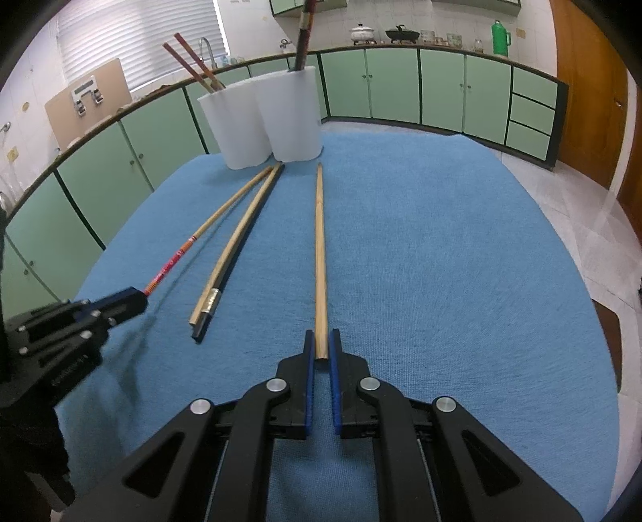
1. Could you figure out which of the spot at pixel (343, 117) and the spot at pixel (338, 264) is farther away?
The spot at pixel (343, 117).
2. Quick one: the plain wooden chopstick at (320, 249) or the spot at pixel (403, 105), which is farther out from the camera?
The spot at pixel (403, 105).
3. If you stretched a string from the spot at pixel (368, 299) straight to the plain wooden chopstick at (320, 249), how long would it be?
About 0.050 m.
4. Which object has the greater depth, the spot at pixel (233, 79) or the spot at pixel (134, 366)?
The spot at pixel (233, 79).
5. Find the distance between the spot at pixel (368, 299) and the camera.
About 0.147 m.
